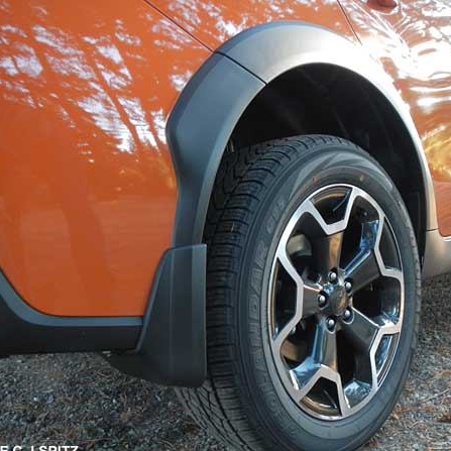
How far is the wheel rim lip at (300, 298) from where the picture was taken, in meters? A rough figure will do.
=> 1.63 m
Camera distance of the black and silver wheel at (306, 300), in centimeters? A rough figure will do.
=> 164 cm
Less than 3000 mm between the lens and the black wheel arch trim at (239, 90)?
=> Yes
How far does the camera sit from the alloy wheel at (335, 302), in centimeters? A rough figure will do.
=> 171 cm
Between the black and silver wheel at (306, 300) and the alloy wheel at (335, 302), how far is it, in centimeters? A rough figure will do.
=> 9 cm
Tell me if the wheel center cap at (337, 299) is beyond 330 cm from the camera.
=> No
